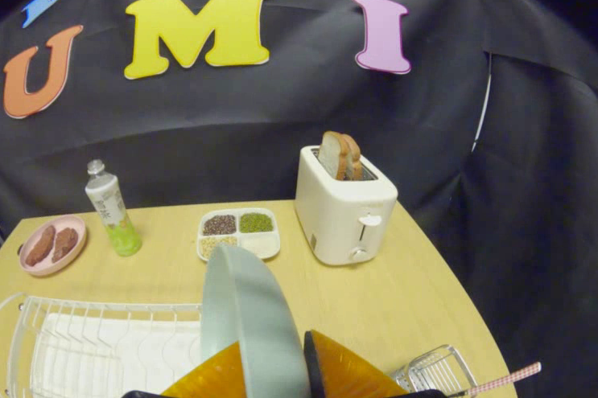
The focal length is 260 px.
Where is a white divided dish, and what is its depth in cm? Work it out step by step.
Pixel: (240, 234)
Endpoints: (197, 235), (279, 232)
Apparent span = sqrt((279 - 197)^2 + (235 - 232)^2) = 82 px
Real span: about 16.7 cm
Depth = focal length * real span / apparent span = 260 * 16.7 / 82 = 53.0 cm
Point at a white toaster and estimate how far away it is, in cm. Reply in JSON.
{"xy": [345, 212], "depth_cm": 39.0}
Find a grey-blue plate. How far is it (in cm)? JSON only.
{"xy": [251, 324], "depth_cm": 9.7}
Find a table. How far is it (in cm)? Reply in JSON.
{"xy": [377, 307], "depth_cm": 40.4}
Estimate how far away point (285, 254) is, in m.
0.500
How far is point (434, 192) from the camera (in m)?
0.804
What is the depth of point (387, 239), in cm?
55.1
